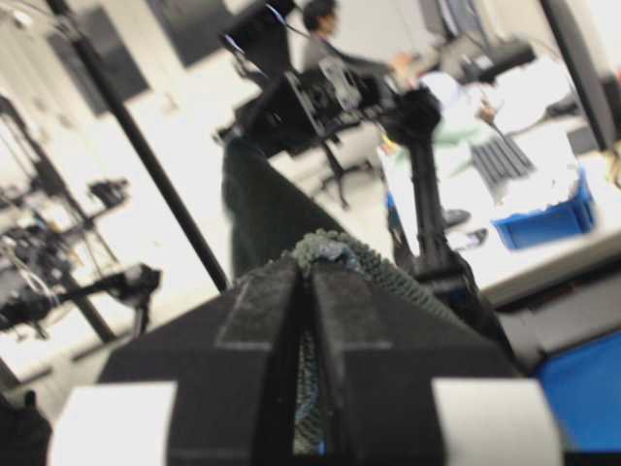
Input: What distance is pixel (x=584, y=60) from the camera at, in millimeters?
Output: That's 1323 millimeters.
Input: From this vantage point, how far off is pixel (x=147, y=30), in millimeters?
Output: About 3722 millimeters from the camera.
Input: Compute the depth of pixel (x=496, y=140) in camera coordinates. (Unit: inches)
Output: Roughly 65.4 inches.
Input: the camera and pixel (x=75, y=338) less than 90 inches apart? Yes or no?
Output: No.
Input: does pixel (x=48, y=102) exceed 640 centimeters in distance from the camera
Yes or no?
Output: No.
